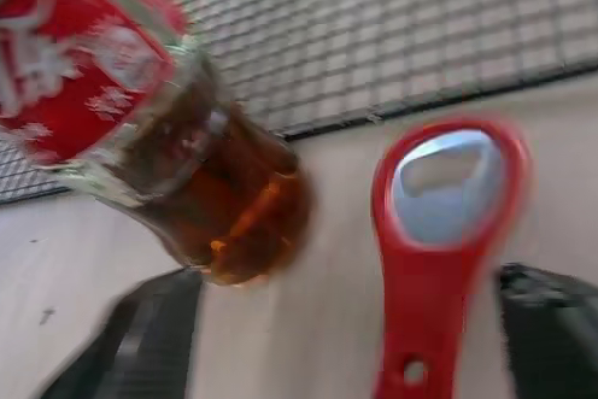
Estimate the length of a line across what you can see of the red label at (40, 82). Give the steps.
True size ≈ 3.7 cm
Endpoints: (1, 124), (114, 5)
Apparent size = sqrt((114 - 1)^2 + (124 - 5)^2) = 164 px
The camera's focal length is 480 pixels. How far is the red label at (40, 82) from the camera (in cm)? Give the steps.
Distance = focal length * true size / apparent size = 480 * 3.7 / 164 = 10.8 cm
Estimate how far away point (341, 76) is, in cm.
20.1
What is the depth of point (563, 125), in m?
0.145
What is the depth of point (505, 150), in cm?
14.1
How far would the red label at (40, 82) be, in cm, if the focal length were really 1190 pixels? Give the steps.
Distance = focal length * true size / apparent size = 1190 * 3.7 / 164 = 26.8 cm
